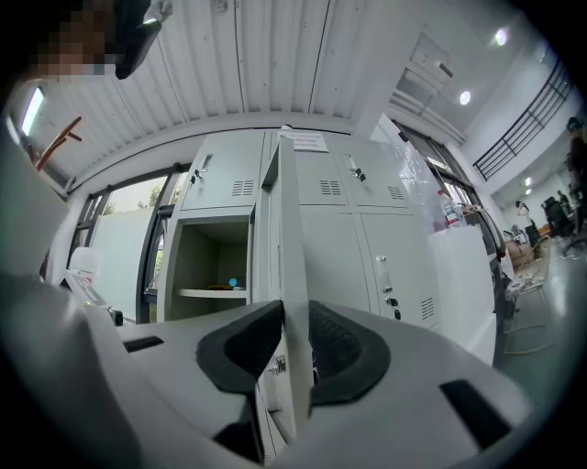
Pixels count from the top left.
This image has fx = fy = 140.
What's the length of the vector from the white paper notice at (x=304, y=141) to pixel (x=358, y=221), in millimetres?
Approx. 420 mm.
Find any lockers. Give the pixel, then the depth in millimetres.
(x=404, y=246), 396 mm
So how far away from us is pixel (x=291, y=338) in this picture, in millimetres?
Approx. 99 mm.
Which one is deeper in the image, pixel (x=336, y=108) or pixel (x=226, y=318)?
Pixel (x=336, y=108).
